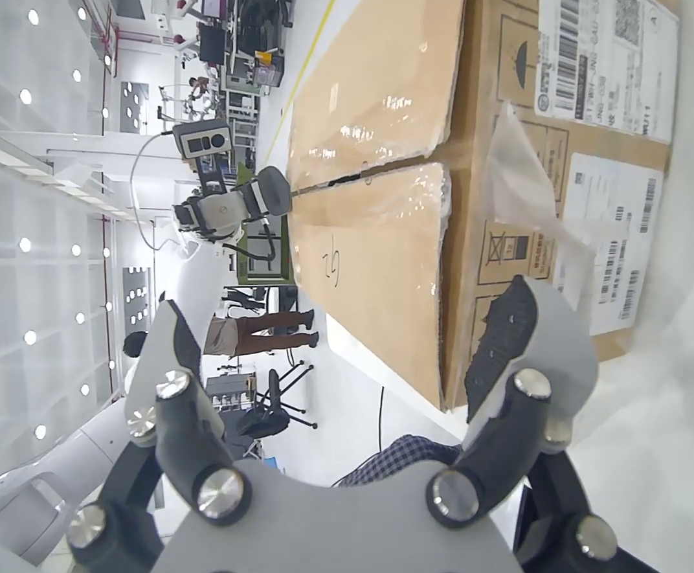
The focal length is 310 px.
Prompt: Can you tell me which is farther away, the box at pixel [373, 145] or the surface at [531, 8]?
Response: box at pixel [373, 145]

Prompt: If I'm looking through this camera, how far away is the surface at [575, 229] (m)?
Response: 0.166

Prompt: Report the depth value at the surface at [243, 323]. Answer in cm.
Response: 287.8

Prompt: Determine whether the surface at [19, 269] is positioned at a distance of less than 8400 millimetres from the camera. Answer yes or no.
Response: yes

